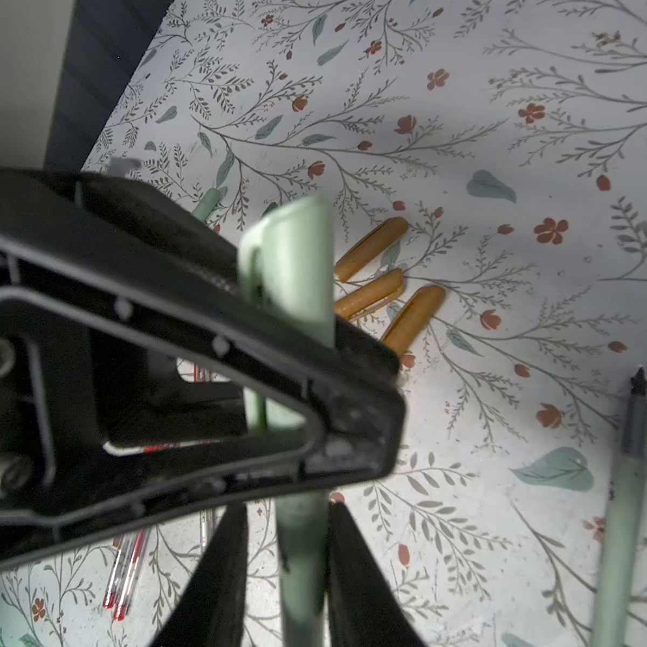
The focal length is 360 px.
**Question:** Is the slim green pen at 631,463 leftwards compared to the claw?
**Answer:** no

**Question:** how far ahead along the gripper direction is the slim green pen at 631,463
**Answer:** 58 mm

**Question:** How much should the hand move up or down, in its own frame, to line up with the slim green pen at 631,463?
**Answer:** 41 mm down

